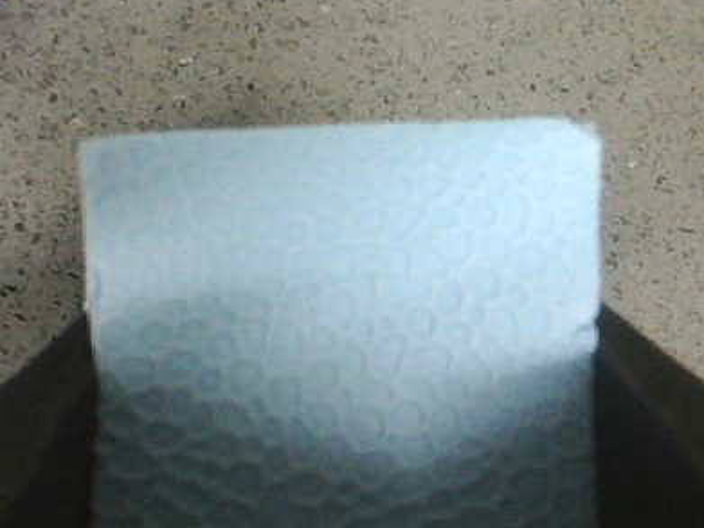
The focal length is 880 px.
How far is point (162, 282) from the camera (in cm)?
9.8
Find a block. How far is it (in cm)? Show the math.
Position in the image: (342, 336)
Endpoints: (99, 373), (591, 373)
Size in pixels = 591 - 99 = 492 px
Actual size ≈ 5.5 cm
Distance from the camera = focal length · actual size / size in pixels = 880 · 5.5 / 492 = 9.8 cm
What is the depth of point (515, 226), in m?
0.101
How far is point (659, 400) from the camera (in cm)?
8.9
